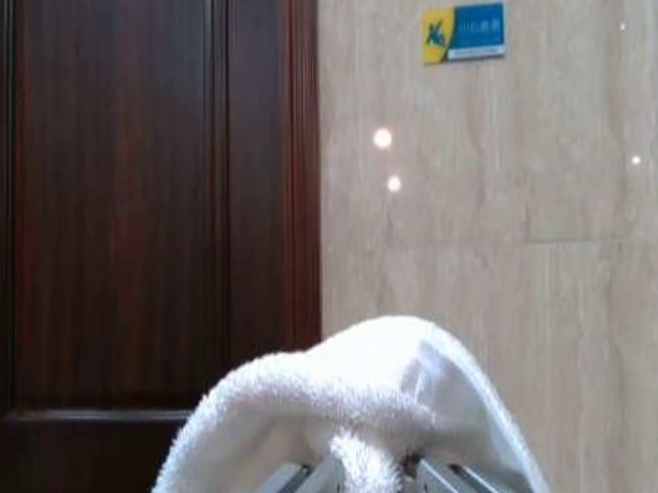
Q: distance between the point at (174, 65) and the point at (448, 134)? [inches] No need to be exact. -> 20 inches
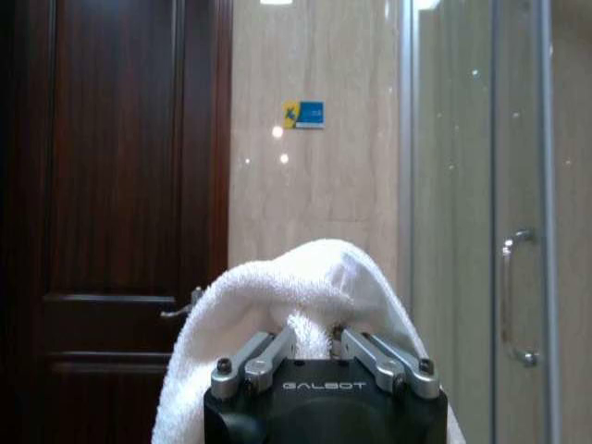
Q: distance between the point at (143, 307) and the point at (363, 74)? [inches] No need to be exact. -> 35 inches
